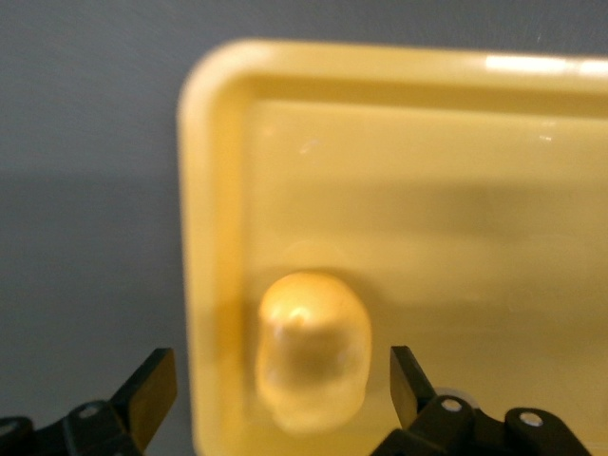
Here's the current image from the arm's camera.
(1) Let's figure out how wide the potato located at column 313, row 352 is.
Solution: Roughly 6.1 centimetres.
